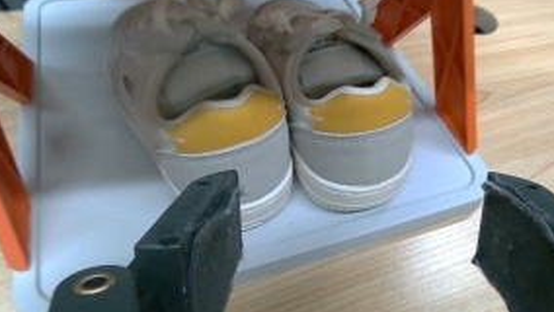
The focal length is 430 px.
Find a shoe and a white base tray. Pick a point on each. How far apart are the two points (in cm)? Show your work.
Shoe: at (194, 84), depth ≈ 18.5 cm
White base tray: at (100, 192), depth ≈ 21.3 cm
Offset across the image ≈ 7.4 cm
Depth offset = 21.3 − 18.5 = 2.8 cm
Distance = √(offset across the image² + depth offset²) = √(7.4² + 2.8²) = 7.9 cm
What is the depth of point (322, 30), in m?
0.208
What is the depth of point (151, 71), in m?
0.185
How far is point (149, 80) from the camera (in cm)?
18.1
